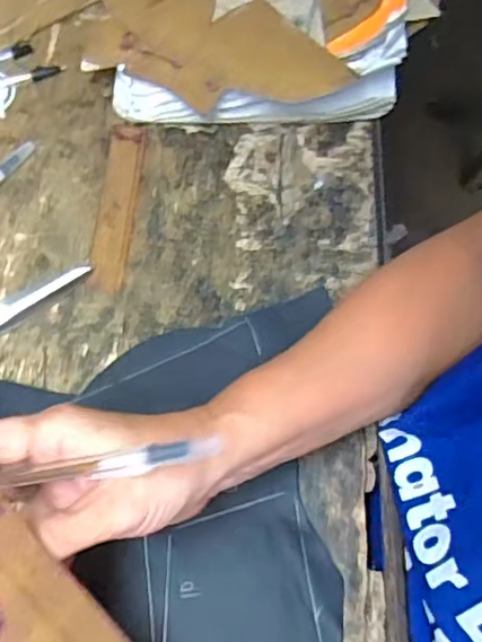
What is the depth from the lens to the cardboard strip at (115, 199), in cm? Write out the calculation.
Opposite edges: (131, 126), (103, 292)
True span across the view ≈ 11.7 cm
Span in pixels = sqrt((131 - 103)^2 + (292 - 126)^2) = 168 px
Focal length ≈ 640 px
Depth = focal length * true span / span in pixels = 640 * 11.7 / 168 = 44.6 cm
